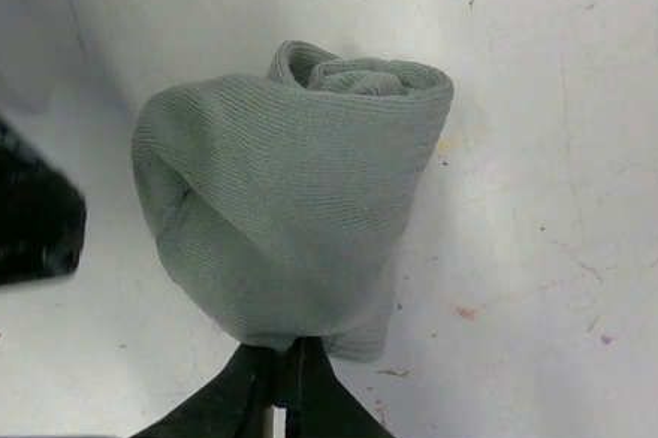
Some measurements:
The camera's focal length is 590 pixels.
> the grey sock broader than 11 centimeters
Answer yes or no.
No.
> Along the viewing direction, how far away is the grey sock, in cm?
Roughly 10.5 centimeters.
